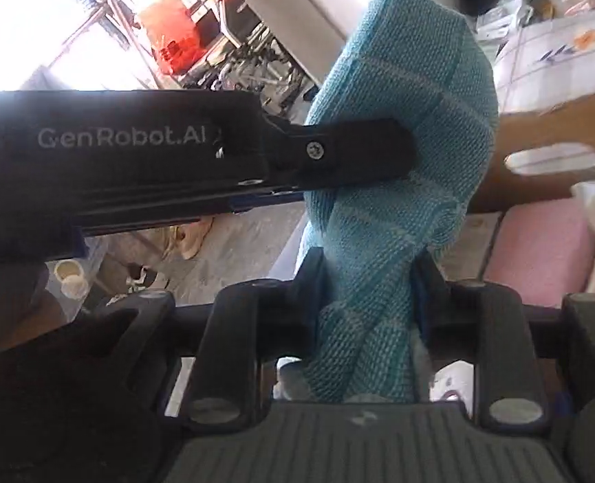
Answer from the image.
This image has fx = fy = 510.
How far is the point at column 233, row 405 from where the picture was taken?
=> It's roughly 66 millimetres from the lens.
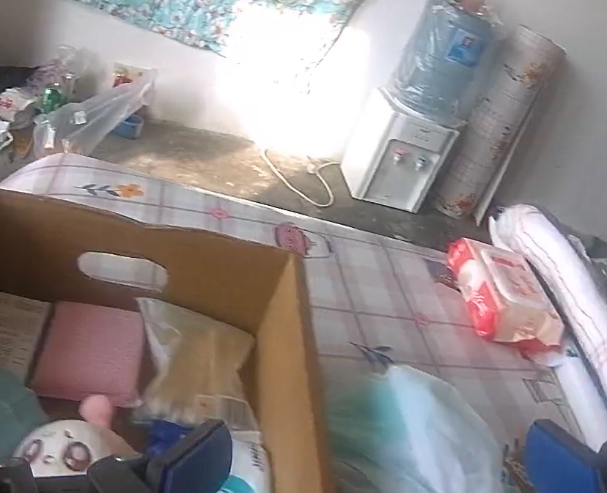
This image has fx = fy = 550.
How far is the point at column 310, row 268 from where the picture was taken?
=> It's roughly 643 millimetres from the lens.
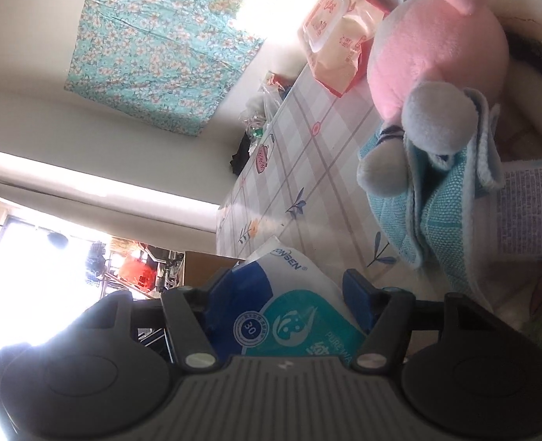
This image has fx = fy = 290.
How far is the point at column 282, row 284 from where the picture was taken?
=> It's roughly 120 millimetres from the lens.
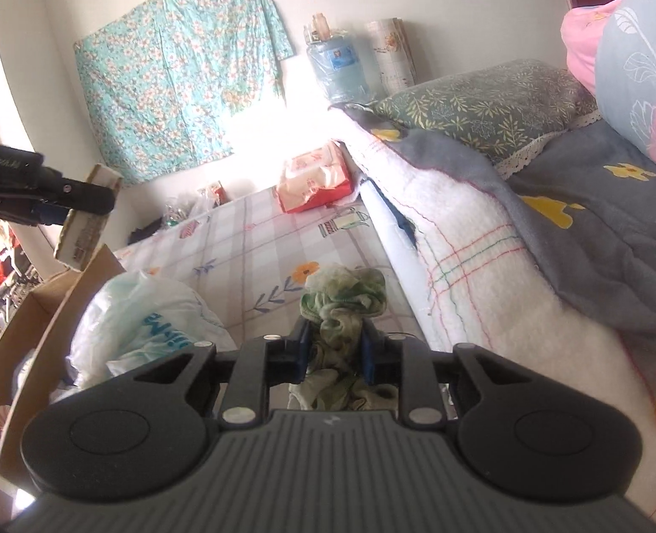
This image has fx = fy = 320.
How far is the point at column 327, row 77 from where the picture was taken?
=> It's roughly 1393 millimetres from the lens.
